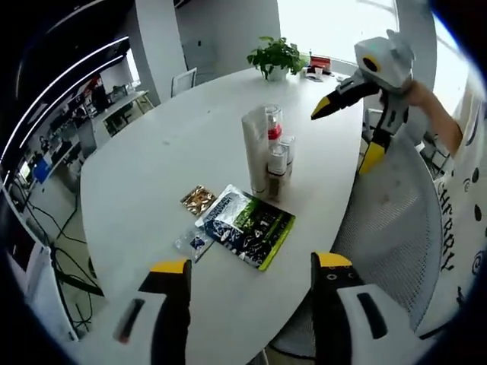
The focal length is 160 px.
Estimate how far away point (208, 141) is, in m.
0.489
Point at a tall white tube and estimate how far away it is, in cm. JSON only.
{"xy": [255, 148], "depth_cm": 22.1}
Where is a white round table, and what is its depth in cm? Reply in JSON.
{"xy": [167, 144], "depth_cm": 51.6}
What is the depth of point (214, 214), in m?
0.311
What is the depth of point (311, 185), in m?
0.332
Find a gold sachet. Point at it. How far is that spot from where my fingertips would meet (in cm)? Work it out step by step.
Where the fingertips would meet: at (243, 243), depth ≈ 12.4 cm
Gold sachet: at (198, 200), depth ≈ 34.0 cm
Forward = object depth - fingertip depth = 34.0 - 12.4 = 21.6 cm
Right of the fingertips ≈ -10.4 cm
Down from the fingertips ≈ -1.0 cm
Total distance = √(forward² + right² + down²) = √(21.6² + (-10.4)² + (-1.0)²) = 24.0 cm
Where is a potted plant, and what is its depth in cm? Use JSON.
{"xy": [275, 55], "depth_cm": 75.9}
